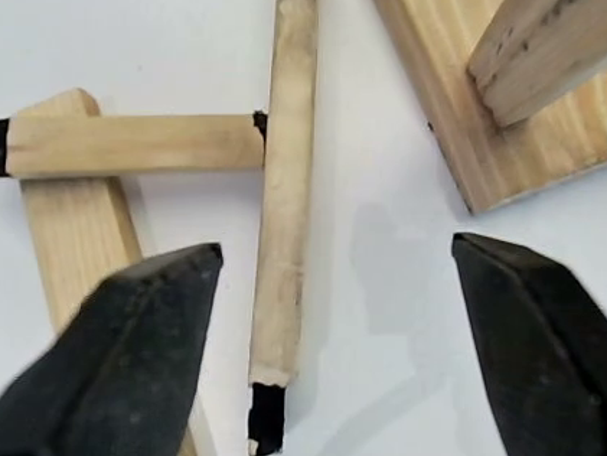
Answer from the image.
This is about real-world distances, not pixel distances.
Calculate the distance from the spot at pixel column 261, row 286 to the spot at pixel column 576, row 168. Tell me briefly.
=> Best guess: 0.142 metres.
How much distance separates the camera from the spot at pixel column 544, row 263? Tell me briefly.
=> 0.072 metres.
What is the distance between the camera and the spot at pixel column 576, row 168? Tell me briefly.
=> Around 0.184 metres.
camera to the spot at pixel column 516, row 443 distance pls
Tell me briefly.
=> Approximately 0.069 metres.
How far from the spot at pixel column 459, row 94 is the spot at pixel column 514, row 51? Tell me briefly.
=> Around 0.034 metres, point to point.
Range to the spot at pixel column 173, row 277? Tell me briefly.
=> Maybe 0.076 metres.
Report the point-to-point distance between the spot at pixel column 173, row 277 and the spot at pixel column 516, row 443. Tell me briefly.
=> Straight line: 0.063 metres.
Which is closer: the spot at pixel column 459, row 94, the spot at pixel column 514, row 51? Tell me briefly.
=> Going with the spot at pixel column 514, row 51.
